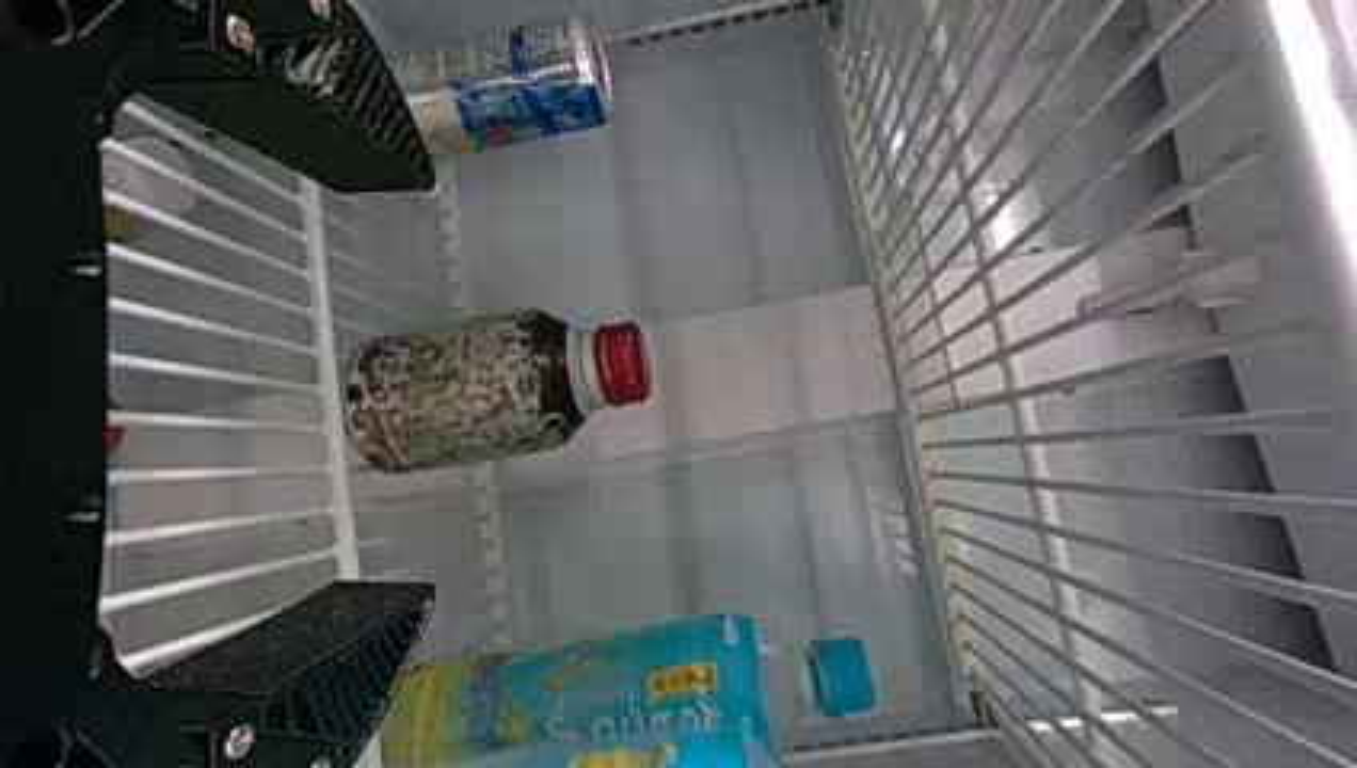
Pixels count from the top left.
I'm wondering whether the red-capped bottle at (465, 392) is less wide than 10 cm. Yes.
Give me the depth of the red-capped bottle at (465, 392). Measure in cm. It's roughly 29.1 cm from the lens.
